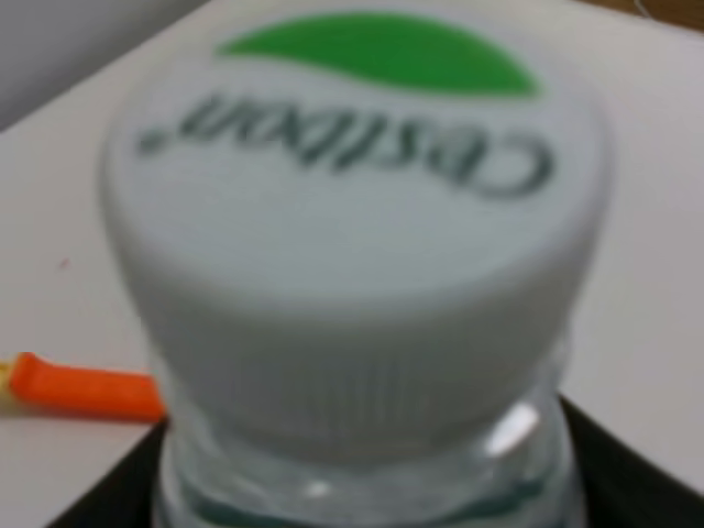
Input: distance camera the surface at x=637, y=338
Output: It's about 8.6 inches away.
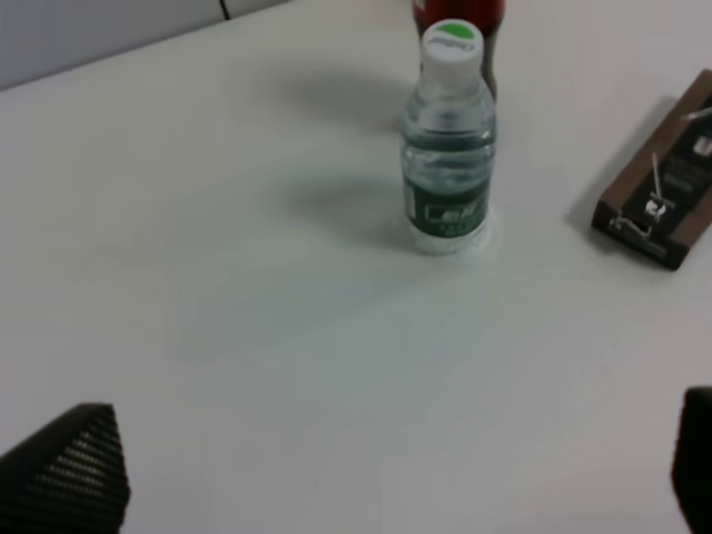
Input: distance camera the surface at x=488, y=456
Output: It's about 15.5 inches away.
